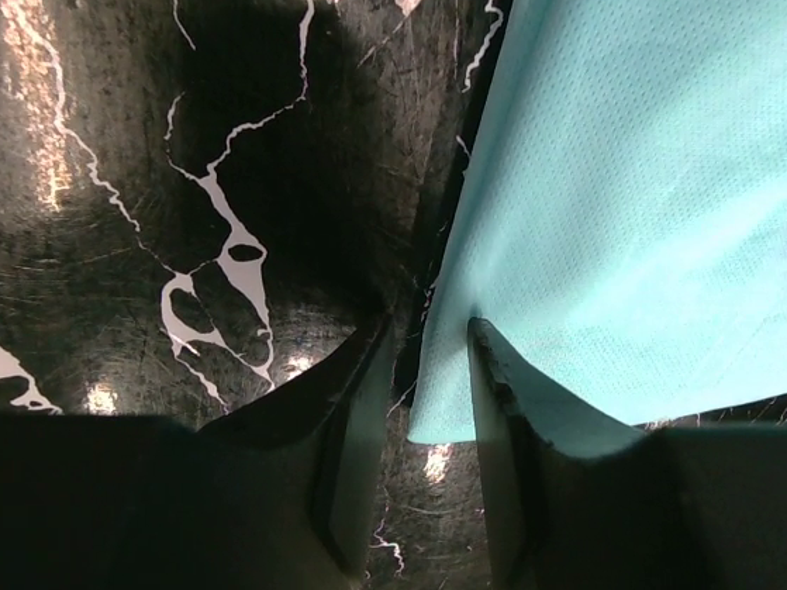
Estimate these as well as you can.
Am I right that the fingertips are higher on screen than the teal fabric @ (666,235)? No
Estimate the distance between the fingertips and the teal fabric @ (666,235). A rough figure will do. About 71 mm
